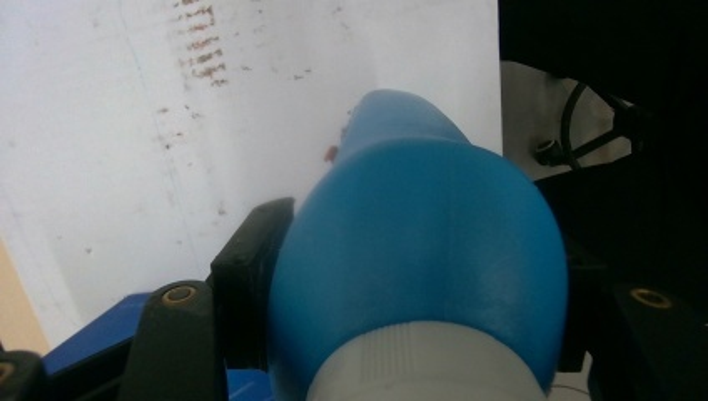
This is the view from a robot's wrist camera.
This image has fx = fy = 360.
Which sits closer to the camera, pixel [566, 214] or pixel [134, 161], in this frame?

Pixel [134, 161].

Is the bottle at pixel [418, 243] set back farther from the camera than pixel [266, 187]? True or false?

False.

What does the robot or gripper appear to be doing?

It is gripping a blue bottle-like object over a marked white surface, possibly to clean it, though the purpose isn't certain.

What is the depth value of pixel [179, 224]? A rough figure will do.

Roughly 14 inches.

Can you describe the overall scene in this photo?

A black gripper is holding a blue plastic object with a white cap or collar, seen up close from the wrist. Behind it is a white surface with rows of reddish-brown smudges. Dark material and what looks like a wheeled chair base are visible on the right.

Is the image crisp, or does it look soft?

It looks somewhat soft and grainy, with dull lighting.

